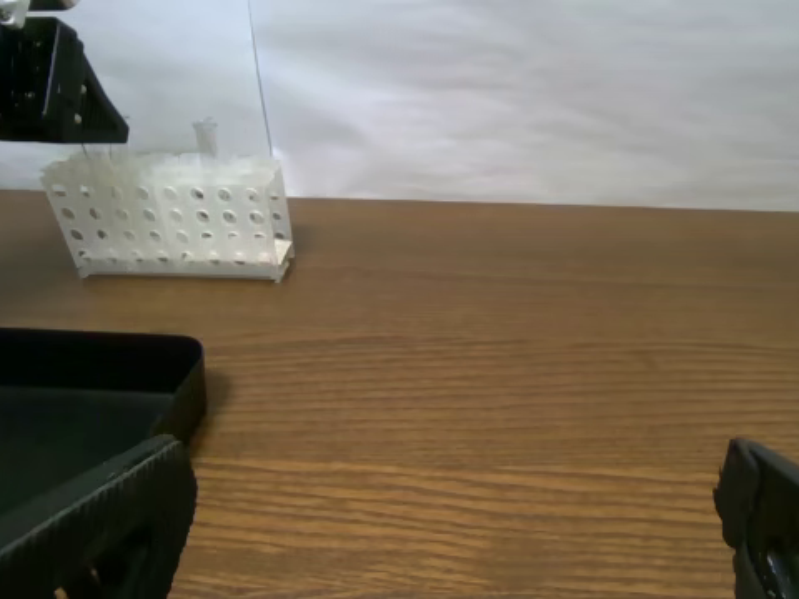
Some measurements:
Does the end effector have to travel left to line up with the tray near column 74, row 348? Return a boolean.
True

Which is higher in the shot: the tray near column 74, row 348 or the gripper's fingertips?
The tray near column 74, row 348

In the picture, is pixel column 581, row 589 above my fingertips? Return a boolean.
False

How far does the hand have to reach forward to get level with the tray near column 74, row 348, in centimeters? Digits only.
17.6

